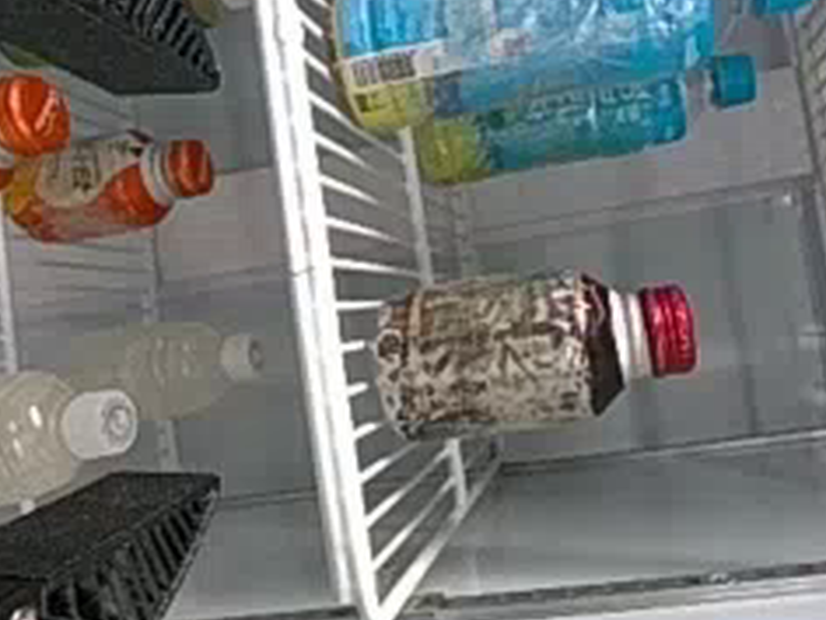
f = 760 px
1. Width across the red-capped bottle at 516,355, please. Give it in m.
0.061 metres
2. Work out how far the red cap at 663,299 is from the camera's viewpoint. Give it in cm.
31.6 centimetres
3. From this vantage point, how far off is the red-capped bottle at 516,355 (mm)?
304 millimetres
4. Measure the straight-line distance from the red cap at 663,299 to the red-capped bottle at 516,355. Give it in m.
0.066 metres
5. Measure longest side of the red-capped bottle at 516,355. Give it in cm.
12.9 centimetres
